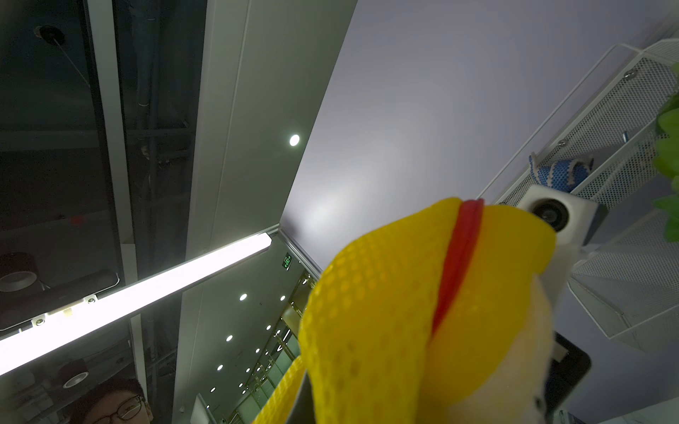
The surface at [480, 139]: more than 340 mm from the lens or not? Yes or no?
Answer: Yes.
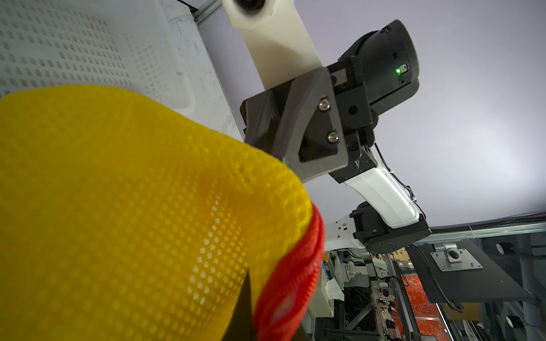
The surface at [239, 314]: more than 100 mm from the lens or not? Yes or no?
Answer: No.
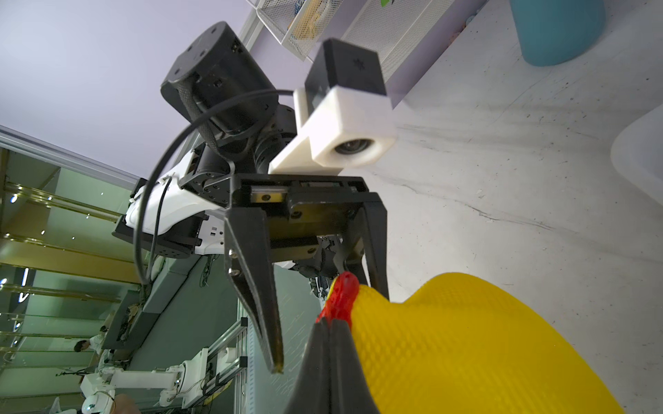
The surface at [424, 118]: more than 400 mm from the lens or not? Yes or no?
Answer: Yes.
